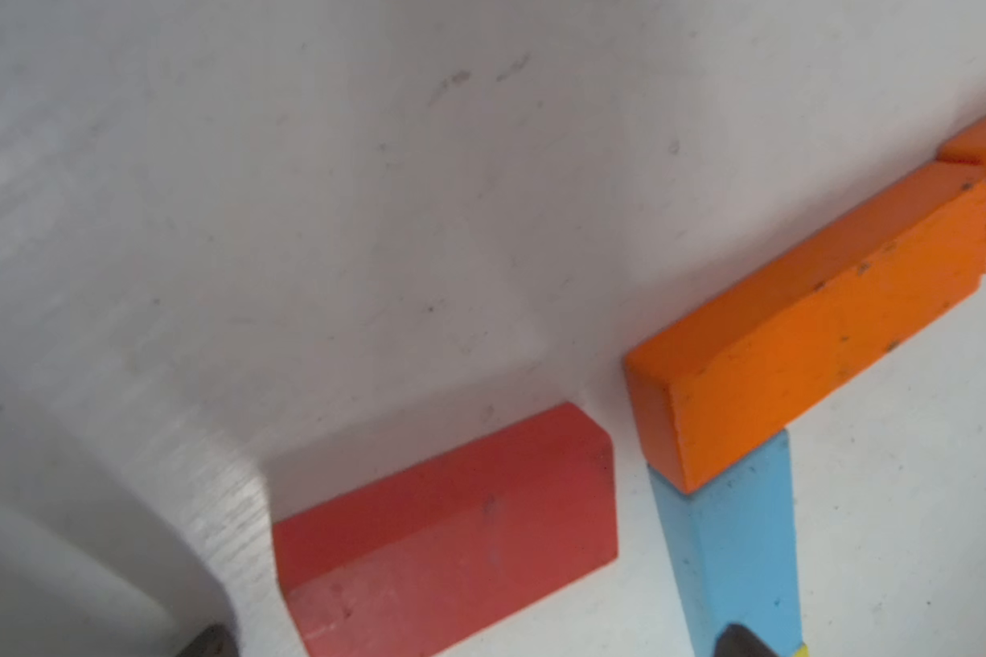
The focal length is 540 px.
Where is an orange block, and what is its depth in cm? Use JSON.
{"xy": [723, 378], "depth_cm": 10.5}
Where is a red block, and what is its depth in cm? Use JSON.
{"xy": [444, 546], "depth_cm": 9.3}
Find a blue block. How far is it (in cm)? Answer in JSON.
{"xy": [729, 526], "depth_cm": 12.5}
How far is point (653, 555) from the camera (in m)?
0.140
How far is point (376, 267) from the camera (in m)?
0.083
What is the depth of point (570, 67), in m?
0.083
